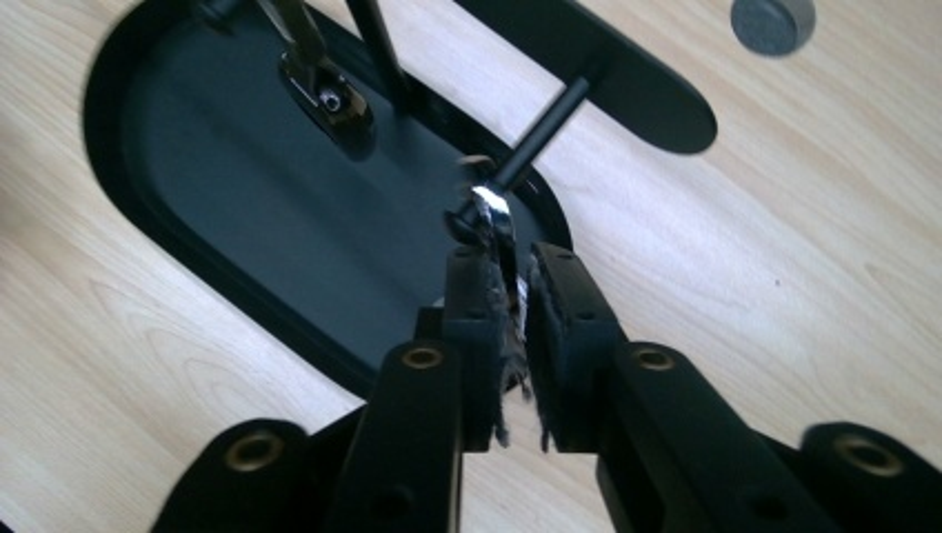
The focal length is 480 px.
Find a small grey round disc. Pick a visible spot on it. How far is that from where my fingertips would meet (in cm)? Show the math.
Where the fingertips would meet: at (508, 294), depth ~ 11.2 cm
Small grey round disc: at (769, 25), depth ~ 28.5 cm
Ahead = object depth - fingertip depth = 28.5 - 11.2 = 17.3 cm
Right of the fingertips ~ 17.0 cm
Down from the fingertips ~ -15.0 cm
Total distance = sqrt(ahead**2 + right**2 + down**2) = sqrt(17.3**2 + 17.0**2 + (-15.0)**2) = 28.5 cm
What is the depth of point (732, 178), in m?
0.282
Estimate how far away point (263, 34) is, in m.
0.291
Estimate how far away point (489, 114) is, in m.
0.287
